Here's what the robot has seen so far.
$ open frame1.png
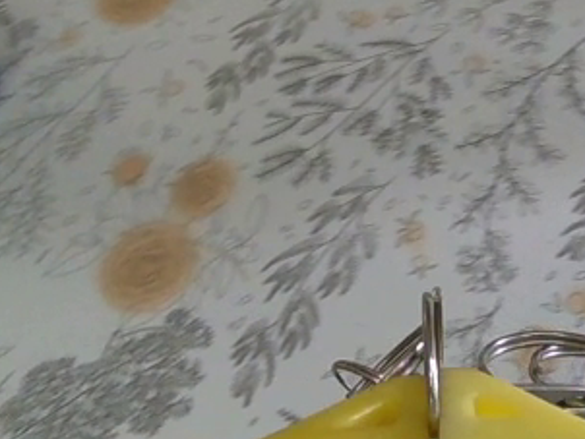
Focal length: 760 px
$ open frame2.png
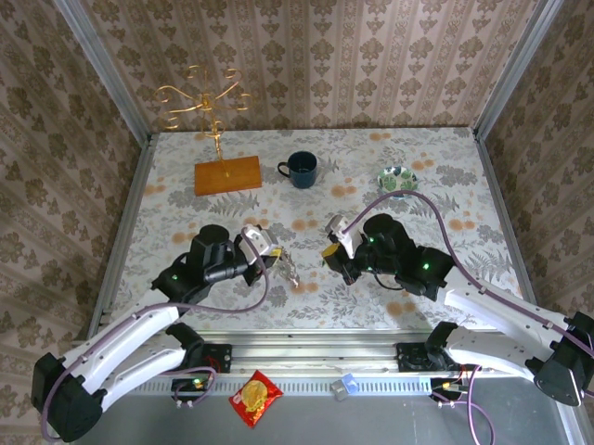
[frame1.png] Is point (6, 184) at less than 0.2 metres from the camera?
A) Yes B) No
B
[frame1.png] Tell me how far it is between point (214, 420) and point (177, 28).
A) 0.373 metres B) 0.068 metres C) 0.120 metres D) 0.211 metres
D
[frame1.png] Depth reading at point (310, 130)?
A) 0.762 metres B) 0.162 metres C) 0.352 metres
C
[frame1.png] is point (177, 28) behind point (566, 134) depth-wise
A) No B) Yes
B
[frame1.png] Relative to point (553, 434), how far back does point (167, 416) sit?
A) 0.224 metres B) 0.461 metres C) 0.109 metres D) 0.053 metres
A
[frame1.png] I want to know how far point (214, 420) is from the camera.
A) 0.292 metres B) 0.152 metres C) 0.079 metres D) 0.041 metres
A
